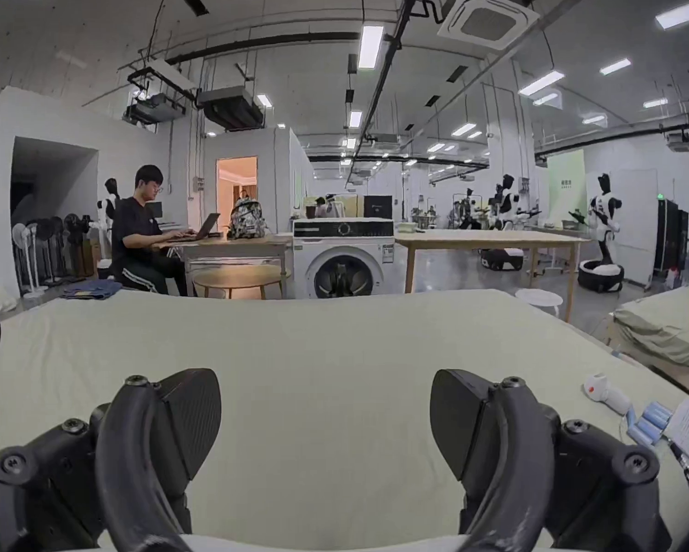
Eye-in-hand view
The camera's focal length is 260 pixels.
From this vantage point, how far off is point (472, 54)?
Its depth is about 4.67m.
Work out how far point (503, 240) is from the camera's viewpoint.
It's about 1.51m away.
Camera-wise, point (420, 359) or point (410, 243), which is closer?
Looks like point (420, 359).
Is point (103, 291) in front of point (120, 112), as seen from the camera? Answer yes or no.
Yes.
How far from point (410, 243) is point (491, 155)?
It comes to 6.25m.
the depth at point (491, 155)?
I'd say 5.75m.
